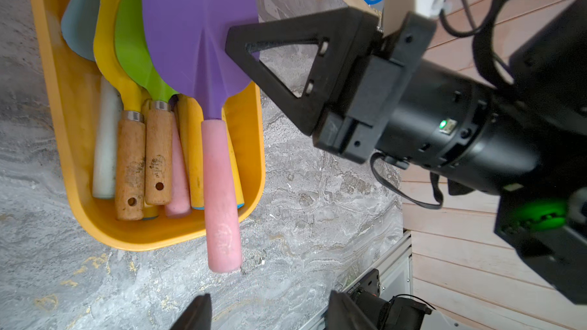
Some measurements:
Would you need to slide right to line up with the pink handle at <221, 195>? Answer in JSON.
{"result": false}
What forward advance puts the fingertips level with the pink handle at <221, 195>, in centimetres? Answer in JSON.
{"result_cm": 6.5}
